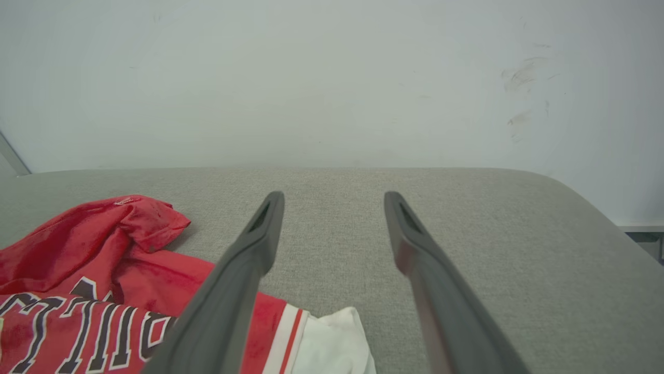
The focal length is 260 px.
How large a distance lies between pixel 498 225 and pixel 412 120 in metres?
0.330

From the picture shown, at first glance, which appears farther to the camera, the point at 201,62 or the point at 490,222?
the point at 201,62

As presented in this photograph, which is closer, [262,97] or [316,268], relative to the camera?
[316,268]

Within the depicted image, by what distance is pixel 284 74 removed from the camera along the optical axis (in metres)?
0.530

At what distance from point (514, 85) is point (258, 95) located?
536 millimetres

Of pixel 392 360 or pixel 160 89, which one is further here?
pixel 160 89

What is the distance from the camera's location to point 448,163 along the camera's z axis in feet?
1.969

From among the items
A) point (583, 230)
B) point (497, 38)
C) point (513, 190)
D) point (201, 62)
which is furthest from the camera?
point (201, 62)

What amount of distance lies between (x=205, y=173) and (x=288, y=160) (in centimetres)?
23.4

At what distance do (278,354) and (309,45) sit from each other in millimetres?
509

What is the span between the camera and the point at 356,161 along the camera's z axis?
2.036 feet

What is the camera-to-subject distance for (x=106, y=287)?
7.95 inches

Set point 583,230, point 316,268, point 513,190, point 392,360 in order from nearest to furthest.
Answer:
point 392,360, point 316,268, point 583,230, point 513,190

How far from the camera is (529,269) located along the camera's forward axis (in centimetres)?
23.3

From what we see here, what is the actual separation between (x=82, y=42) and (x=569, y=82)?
1038mm

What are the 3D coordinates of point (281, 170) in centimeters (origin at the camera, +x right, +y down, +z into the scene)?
(-8.3, -2.3, 43.0)

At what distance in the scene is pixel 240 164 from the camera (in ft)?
2.156

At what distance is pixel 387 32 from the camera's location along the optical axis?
18.71 inches

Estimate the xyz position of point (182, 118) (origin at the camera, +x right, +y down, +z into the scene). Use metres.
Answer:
(-0.356, -0.157, 0.603)

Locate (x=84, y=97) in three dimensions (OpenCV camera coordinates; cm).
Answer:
(-61.1, -21.2, 60.0)

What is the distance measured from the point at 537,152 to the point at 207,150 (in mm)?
795

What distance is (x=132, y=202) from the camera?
0.262 meters

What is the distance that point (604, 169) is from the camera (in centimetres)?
57.0
